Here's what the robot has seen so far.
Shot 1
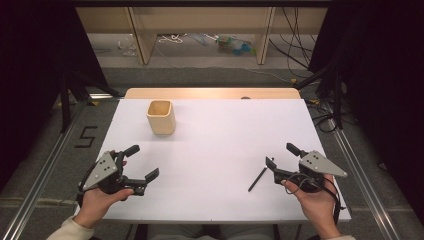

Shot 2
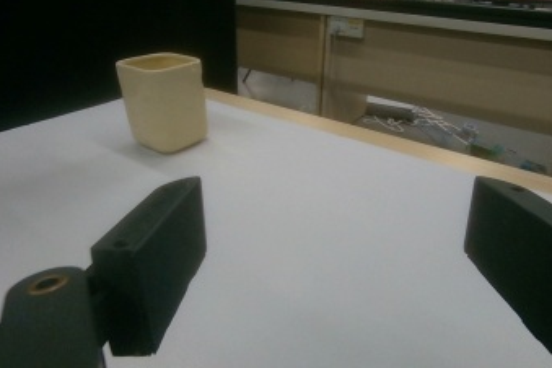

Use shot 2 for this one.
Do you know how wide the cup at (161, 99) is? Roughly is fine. 10 cm
